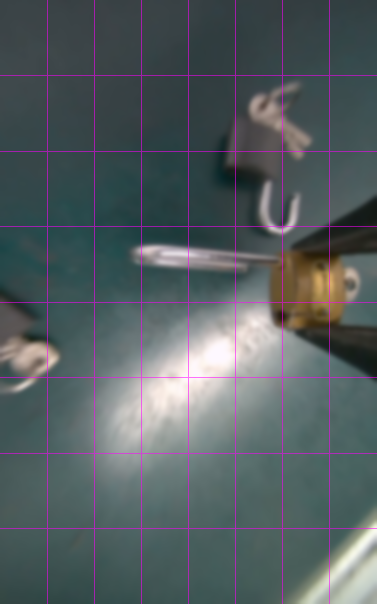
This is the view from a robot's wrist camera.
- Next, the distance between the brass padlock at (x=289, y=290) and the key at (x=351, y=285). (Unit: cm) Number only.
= 3.0
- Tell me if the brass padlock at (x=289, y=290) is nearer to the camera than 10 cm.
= yes
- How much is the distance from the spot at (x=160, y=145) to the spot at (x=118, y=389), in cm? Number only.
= 14.1
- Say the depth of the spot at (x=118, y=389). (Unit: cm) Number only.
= 12.5
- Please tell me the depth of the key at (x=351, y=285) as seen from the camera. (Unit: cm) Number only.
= 9.2
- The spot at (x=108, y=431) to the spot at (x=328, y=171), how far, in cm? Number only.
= 20.9
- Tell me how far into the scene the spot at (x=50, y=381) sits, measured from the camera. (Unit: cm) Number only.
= 11.6
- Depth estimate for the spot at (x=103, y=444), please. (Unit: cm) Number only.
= 12.5
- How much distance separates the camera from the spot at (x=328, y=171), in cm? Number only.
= 14.6
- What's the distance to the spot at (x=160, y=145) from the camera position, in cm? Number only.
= 12.0
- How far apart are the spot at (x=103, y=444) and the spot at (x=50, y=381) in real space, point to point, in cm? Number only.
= 4.5
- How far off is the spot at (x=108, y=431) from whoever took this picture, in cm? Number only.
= 12.5
